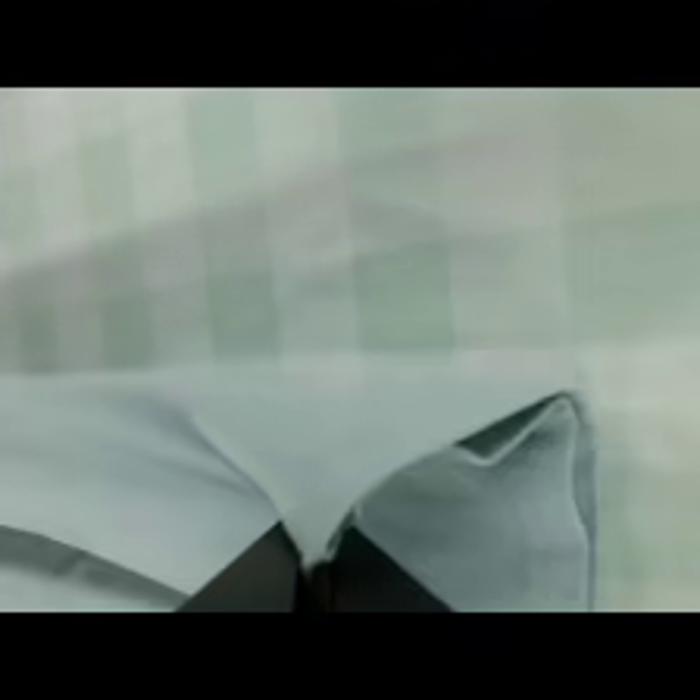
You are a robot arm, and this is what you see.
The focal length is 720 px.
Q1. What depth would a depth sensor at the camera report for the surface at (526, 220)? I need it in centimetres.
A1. I'd estimate 23.1 centimeters.

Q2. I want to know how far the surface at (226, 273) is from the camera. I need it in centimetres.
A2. Depth: 31.5 centimeters.

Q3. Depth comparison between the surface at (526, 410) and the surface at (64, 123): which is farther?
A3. the surface at (64, 123)

